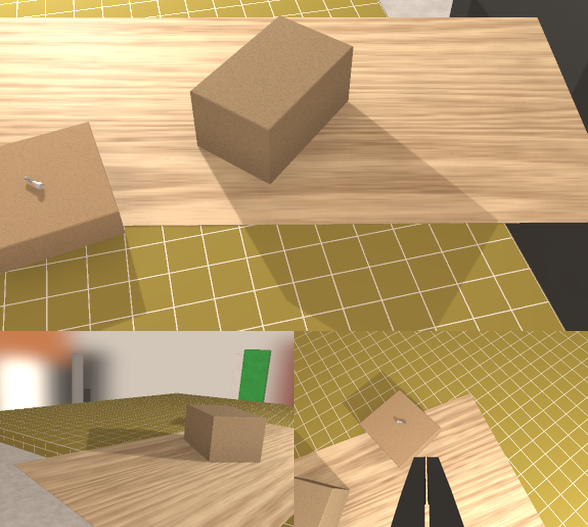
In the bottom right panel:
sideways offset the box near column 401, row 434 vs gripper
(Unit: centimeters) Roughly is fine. 4 centimetres left
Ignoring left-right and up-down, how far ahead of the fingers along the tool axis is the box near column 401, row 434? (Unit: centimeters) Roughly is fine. 21 centimetres
